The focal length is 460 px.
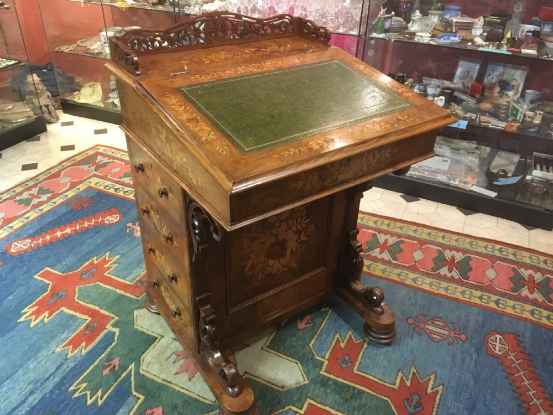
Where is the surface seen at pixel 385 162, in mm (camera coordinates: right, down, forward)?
(353, -146, 1502)

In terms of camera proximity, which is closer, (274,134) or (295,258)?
(274,134)

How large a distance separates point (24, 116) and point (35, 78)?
1.17 feet

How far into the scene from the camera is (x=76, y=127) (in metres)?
4.22

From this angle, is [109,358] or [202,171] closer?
[202,171]

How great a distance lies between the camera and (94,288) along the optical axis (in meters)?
2.43

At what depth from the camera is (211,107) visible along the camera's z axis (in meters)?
1.44

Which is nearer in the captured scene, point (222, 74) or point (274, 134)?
point (274, 134)

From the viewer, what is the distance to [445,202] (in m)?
3.26

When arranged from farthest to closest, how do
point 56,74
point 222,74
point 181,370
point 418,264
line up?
1. point 56,74
2. point 418,264
3. point 181,370
4. point 222,74

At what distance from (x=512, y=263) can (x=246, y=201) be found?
6.90 ft

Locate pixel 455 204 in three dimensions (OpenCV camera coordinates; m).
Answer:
(1.26, -0.02, 3.24)

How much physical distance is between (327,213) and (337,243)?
0.22 meters

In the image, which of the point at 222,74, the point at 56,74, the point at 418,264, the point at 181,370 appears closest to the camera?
the point at 222,74

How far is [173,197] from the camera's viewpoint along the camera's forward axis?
5.30ft

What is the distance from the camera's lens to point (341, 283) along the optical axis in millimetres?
2303

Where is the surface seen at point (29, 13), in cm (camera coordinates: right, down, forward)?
(-237, -185, 442)

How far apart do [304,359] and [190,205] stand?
977mm

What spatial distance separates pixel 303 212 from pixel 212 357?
2.20ft

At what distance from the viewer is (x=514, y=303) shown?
2.42 meters

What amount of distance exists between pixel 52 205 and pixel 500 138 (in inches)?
123

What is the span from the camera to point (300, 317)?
229cm

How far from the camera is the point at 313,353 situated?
6.90 feet
